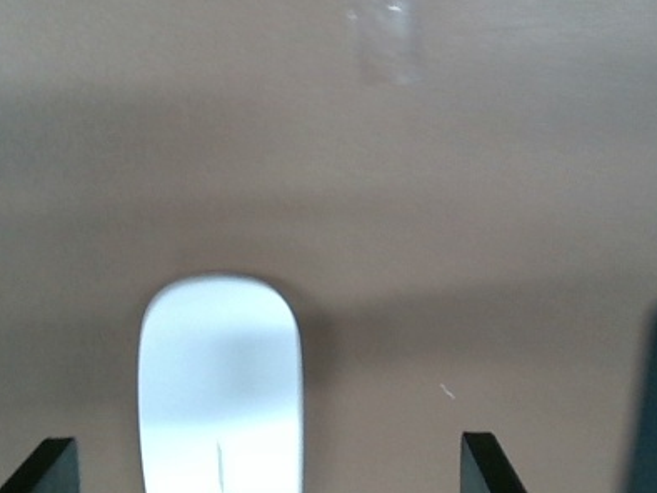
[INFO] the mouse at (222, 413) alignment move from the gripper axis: Left: 2.4 centimeters, down: 2.5 centimeters
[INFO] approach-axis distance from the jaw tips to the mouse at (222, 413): 7.9 centimeters
